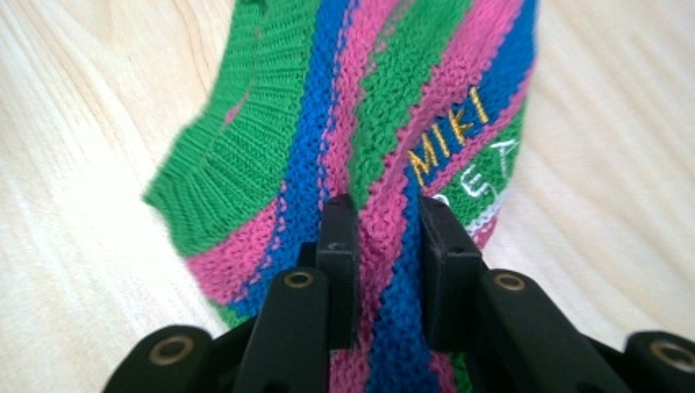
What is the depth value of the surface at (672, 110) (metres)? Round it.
It's 0.14 metres away.
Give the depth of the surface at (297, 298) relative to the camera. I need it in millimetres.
Roughly 63 millimetres from the viewpoint.
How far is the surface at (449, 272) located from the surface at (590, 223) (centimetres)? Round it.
Roughly 9 centimetres in a straight line.
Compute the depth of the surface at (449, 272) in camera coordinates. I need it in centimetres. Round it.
Approximately 7 centimetres.
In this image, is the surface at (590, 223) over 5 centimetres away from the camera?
Yes.
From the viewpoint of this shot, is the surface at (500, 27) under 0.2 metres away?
Yes.
